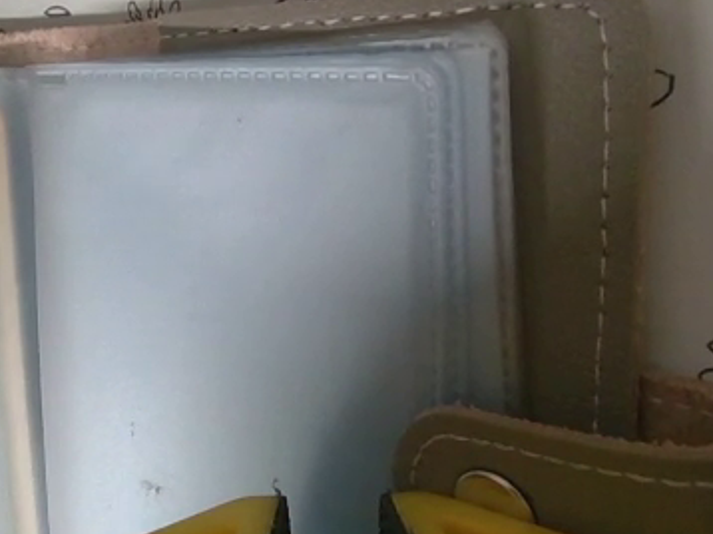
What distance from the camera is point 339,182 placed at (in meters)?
0.086

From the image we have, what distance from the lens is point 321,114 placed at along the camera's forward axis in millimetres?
85

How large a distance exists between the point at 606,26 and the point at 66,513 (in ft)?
0.325

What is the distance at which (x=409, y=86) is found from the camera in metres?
0.080

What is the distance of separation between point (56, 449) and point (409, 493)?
56 millimetres

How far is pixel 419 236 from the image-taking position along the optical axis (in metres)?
0.084

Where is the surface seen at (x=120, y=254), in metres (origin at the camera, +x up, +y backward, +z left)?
(0.002, -0.101, 0.031)

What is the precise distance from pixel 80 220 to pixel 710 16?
0.079 meters

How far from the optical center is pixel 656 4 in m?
0.079

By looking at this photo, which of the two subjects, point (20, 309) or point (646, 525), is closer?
point (646, 525)

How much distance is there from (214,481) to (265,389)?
1.6cm

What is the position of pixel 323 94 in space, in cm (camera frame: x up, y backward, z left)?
(1.9, -8.4, 0.4)

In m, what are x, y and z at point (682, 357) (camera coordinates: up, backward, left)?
(-0.010, -0.083, -0.034)

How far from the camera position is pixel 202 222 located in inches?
3.72

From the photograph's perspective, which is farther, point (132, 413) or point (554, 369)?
point (132, 413)

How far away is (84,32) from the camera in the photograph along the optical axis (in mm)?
107

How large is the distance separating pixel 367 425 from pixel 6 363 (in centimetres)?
5.9

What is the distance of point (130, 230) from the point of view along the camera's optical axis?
0.327 feet

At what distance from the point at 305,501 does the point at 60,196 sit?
0.052 m

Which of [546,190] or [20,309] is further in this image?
[20,309]

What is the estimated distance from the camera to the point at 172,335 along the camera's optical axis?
100 mm
